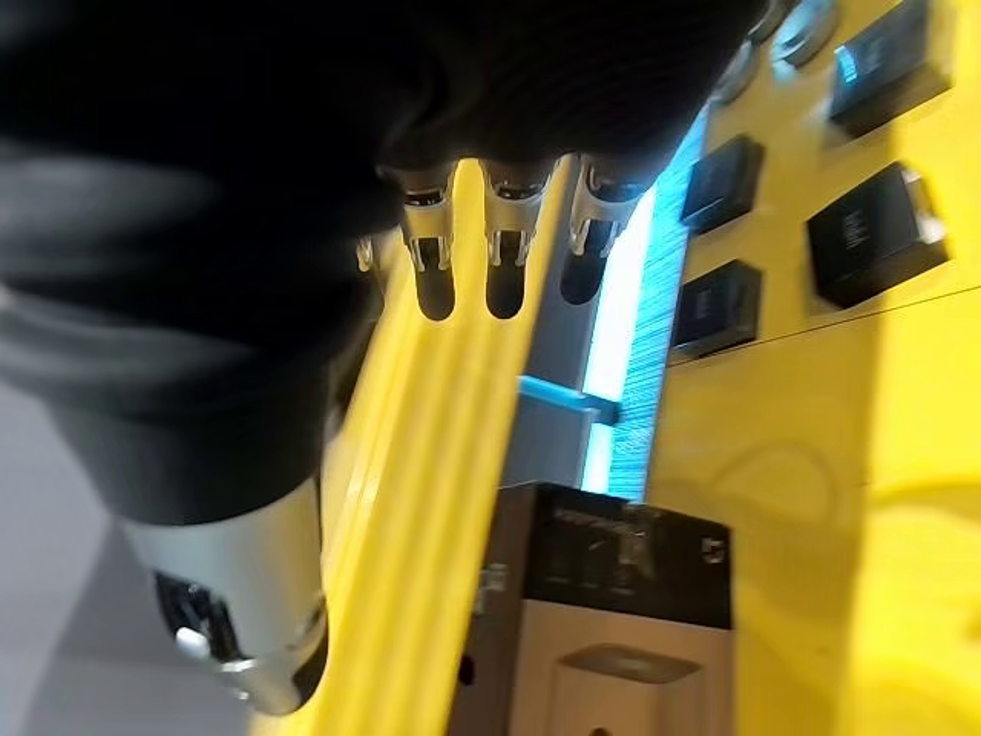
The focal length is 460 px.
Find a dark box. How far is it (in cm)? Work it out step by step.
Pixel: (721, 195)
Opposite edges: (692, 176), (754, 192)
Apparent size = √((754 - 692)² + (192 - 176)²) = 64 px
Physical size ≈ 9.9 cm
Depth = focal length × physical size / apparent size = 460 × 9.9 / 64 = 71.2 cm
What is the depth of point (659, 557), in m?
0.48
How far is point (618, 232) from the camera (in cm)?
12.8
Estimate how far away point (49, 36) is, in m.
0.04
